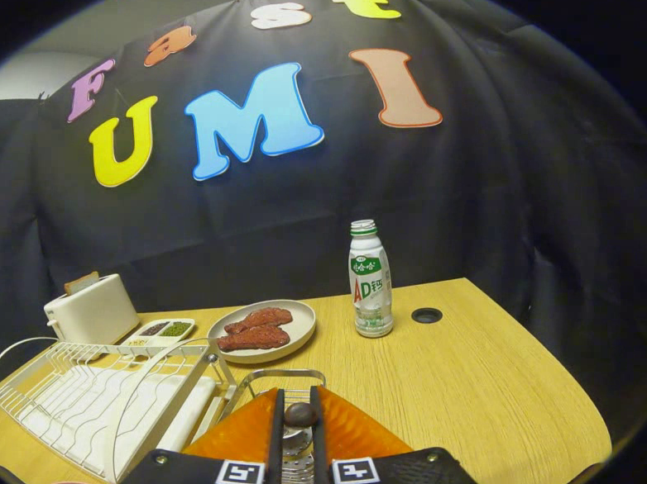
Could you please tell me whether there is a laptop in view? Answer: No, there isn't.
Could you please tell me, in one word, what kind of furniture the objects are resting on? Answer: Table
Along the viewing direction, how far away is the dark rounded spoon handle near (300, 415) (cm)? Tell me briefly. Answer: It's about 10.6 cm away.
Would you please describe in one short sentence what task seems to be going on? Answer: The gripper seems to be handling an item with a dark, rounded end near a metal rack.
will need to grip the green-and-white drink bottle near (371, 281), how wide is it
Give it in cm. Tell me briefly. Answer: Looks like 5.9 cm.
